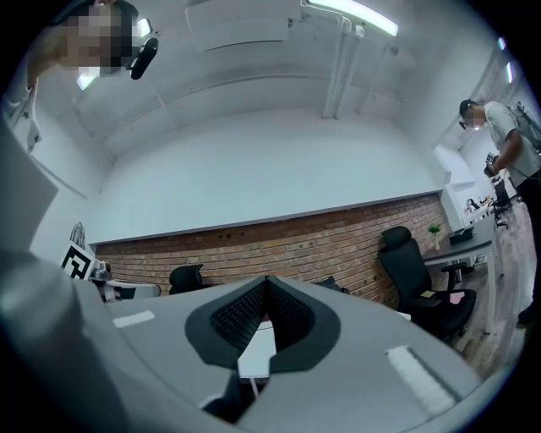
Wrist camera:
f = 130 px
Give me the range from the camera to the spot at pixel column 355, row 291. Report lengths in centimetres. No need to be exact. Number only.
80
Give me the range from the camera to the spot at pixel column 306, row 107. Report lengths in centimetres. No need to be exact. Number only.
155
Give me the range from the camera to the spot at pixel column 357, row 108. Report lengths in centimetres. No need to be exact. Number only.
150
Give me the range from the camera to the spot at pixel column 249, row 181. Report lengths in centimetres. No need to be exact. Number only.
103
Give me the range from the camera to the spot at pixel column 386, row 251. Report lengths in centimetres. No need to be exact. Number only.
81
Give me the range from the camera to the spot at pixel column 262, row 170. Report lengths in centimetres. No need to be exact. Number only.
107
